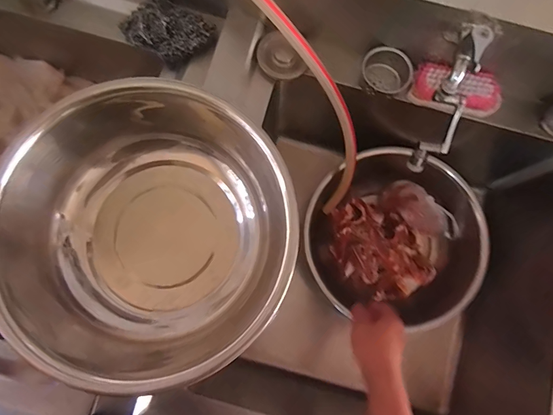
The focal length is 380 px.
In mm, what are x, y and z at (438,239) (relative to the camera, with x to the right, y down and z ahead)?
(351, 71, 815)

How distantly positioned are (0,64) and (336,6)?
0.737 metres

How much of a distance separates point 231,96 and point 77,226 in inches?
11.38

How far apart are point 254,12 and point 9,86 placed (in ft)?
1.989

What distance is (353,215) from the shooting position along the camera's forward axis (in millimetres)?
759

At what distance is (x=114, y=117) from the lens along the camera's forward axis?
0.481 metres

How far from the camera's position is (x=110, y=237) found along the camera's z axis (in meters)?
0.538

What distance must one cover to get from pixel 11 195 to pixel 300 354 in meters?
0.943

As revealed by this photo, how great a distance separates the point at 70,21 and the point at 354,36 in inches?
19.68

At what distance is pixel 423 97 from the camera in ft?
1.918

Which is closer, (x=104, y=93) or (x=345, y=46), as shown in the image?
(x=104, y=93)

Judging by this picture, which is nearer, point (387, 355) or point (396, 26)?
point (387, 355)

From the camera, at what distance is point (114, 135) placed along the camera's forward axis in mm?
494

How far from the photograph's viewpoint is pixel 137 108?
483 mm

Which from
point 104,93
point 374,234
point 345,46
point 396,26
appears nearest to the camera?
point 104,93

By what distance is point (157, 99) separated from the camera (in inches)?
19.00

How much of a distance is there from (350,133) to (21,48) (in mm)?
775

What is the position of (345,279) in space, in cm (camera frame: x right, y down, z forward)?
(14.7, 15.3, 79.4)

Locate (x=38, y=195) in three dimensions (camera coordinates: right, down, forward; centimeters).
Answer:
(-30.0, -1.5, 47.8)

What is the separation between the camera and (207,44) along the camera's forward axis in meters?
0.606

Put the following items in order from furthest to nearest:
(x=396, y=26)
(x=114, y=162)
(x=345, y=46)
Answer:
(x=345, y=46) > (x=396, y=26) > (x=114, y=162)

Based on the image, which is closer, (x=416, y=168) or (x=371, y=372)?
(x=371, y=372)

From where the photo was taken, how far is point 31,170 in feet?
1.526
